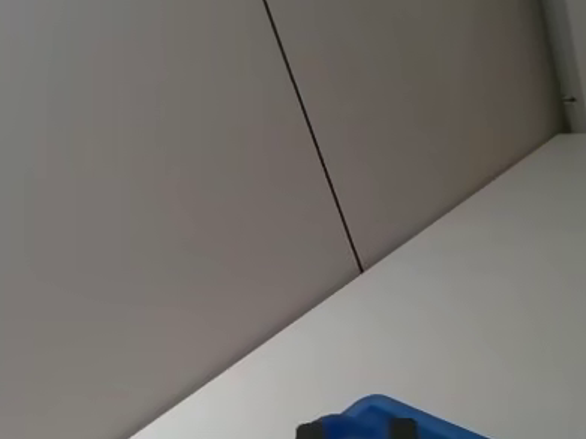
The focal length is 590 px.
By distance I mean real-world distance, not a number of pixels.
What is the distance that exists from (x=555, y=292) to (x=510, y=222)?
17.3cm

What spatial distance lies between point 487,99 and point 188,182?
463 millimetres

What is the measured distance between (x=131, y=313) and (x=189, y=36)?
0.257m

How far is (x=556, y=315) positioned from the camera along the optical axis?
476mm

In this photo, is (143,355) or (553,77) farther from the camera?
(553,77)

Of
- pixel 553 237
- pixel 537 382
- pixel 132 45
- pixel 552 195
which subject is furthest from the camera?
pixel 552 195

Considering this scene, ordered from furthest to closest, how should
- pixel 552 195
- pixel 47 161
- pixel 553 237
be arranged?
pixel 552 195 → pixel 553 237 → pixel 47 161

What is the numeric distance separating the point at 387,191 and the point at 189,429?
0.356m

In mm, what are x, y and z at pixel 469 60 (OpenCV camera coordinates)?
(235, -211, 779)

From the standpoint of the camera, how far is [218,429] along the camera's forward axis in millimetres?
491

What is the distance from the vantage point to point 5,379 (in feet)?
1.553

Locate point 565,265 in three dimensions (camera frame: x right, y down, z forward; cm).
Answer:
(25.6, 4.4, 54.0)

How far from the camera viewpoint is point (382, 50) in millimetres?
689

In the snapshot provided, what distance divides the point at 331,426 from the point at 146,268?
1.296 feet

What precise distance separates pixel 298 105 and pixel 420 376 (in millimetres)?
309

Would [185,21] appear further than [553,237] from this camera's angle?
No

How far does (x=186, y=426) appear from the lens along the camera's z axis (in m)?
0.511

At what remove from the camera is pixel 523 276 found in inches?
21.62

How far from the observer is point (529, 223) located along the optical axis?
64.5 centimetres

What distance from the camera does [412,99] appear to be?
722mm

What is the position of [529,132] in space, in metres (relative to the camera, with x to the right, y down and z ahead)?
(0.355, -0.130, 0.871)

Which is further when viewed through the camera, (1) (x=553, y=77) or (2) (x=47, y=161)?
(1) (x=553, y=77)

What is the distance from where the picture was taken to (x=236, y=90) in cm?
58.1
